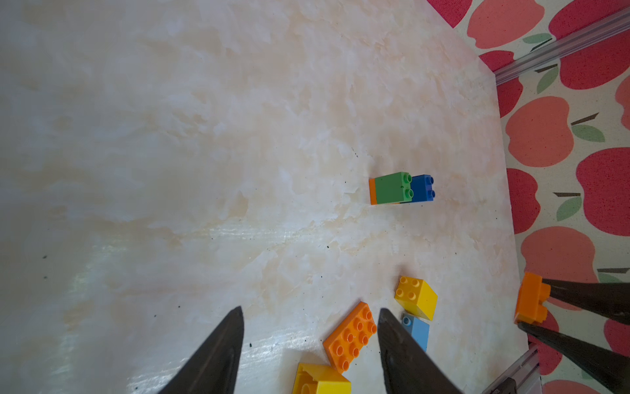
Query: Rotate this image 180 degrees: would the green lego brick at column 392, row 185 then appear lower than the orange brick at column 348, row 338?
A) no
B) yes
Result: B)
Query: If this photo were flipped horizontally, would the yellow brick at column 416, row 296 appear on the left or right side of the gripper?
A) left
B) right
Result: A)
